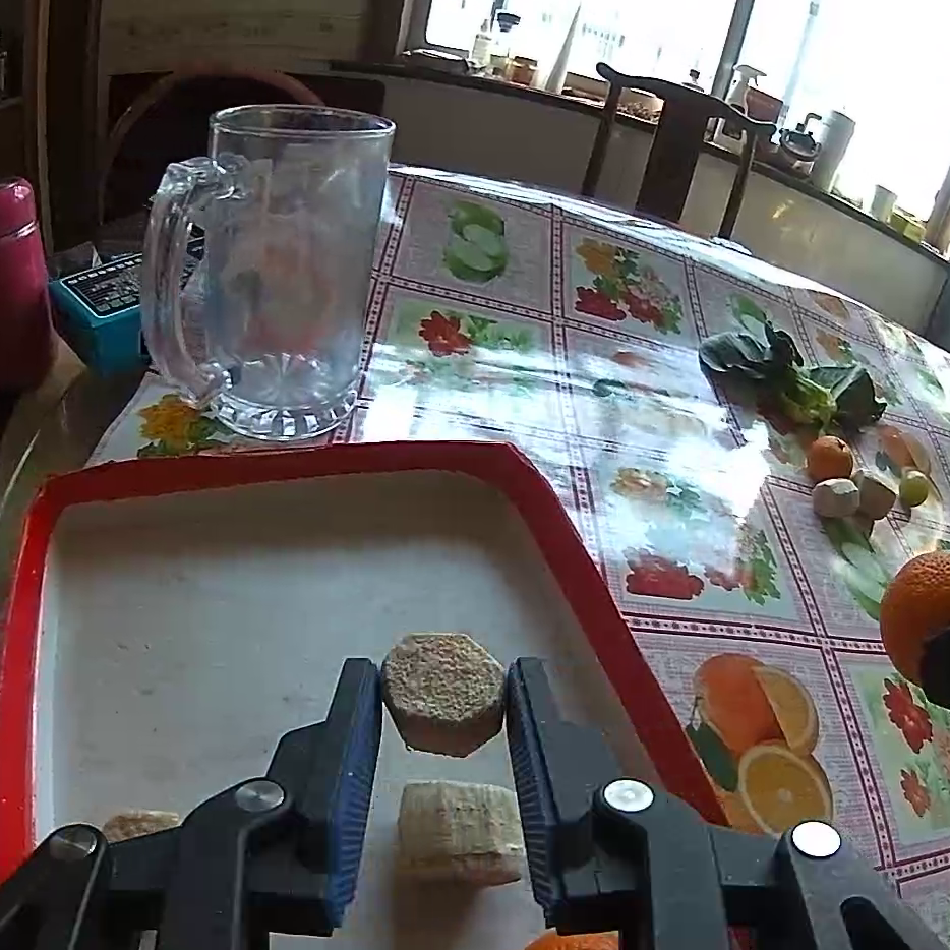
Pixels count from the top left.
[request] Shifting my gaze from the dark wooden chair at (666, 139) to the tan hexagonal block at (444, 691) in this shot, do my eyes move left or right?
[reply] left
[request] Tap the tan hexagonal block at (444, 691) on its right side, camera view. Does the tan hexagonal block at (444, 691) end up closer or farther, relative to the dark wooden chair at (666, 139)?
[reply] farther
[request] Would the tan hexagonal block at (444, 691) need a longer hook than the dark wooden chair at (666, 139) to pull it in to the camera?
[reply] no
